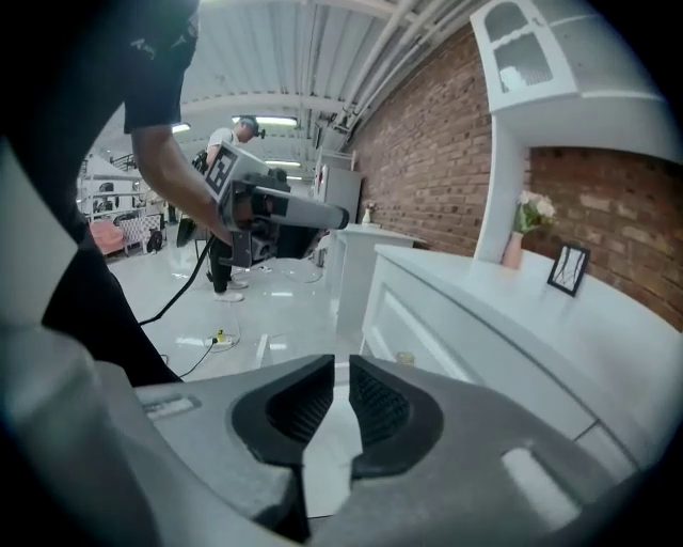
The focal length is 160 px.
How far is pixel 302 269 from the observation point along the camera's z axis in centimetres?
248.8

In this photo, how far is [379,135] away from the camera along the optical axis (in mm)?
1768

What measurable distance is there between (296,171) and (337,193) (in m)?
3.828

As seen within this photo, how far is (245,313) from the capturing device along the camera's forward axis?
1.365 metres

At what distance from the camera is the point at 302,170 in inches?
194.24

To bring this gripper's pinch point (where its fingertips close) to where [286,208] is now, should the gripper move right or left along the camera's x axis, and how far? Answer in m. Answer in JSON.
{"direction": "left", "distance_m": 0.052}

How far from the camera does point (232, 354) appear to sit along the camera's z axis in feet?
3.099

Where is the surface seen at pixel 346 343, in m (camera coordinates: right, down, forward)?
(0.039, 0.553, 1.223)

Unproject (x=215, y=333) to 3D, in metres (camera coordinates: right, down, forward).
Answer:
(-1.022, 0.484, 1.065)

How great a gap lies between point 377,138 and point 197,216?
2.524 meters

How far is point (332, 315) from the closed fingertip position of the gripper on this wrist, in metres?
1.480

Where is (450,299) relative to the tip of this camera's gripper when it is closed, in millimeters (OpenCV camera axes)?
(137, -23, 62)

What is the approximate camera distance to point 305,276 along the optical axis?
227.7 centimetres

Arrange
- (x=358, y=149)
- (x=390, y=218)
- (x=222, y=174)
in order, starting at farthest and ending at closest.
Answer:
(x=358, y=149) > (x=390, y=218) > (x=222, y=174)

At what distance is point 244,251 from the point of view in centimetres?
20.1

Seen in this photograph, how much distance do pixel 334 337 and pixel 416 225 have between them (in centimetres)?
112.9

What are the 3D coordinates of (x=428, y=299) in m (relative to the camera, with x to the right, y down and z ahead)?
(0.121, 0.036, 0.207)

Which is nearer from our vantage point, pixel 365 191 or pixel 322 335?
pixel 322 335

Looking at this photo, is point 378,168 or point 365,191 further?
point 365,191

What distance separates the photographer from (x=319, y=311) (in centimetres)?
157.3

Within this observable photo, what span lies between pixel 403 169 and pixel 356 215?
3.954 feet

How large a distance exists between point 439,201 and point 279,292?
1.775 metres

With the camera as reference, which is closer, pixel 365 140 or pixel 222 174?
pixel 222 174

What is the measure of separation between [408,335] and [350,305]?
0.922 meters

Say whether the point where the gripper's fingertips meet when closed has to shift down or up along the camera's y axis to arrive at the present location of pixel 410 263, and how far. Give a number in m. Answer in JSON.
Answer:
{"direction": "up", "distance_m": 0.070}

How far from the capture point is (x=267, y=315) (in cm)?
138.9

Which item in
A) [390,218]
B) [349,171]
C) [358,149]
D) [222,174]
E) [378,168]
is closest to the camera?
[222,174]
